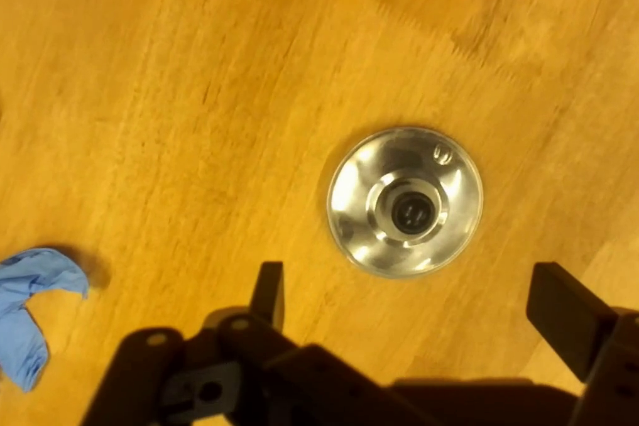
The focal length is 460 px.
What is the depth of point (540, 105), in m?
0.273
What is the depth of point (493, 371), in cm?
32.7
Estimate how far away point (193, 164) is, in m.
0.274
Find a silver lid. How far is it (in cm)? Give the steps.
Position in the image: (406, 187)
Opposite edges: (328, 217), (481, 186)
Size in pixels = √((481 - 328)² + (217 - 186)²) = 156 px
True size ≈ 9.4 cm
Depth = focal length · true size / size in pixels = 460 · 9.4 / 156 = 27.7 cm
